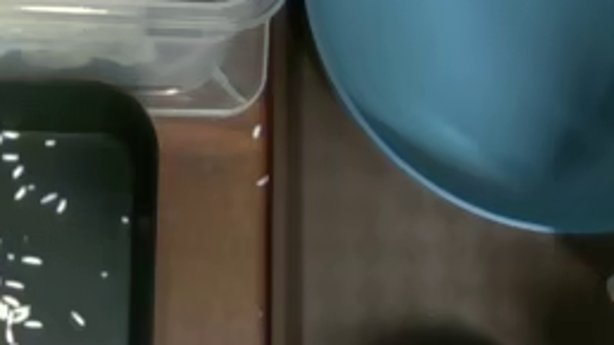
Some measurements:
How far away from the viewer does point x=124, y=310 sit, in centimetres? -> 30.5 centimetres
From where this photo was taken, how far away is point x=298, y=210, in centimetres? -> 32.6 centimetres
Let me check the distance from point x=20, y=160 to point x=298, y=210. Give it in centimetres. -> 11.6 centimetres
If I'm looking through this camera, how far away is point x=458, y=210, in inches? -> 13.3 inches
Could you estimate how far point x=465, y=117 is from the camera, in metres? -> 0.347 metres
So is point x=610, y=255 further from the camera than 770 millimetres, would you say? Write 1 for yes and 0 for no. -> 0
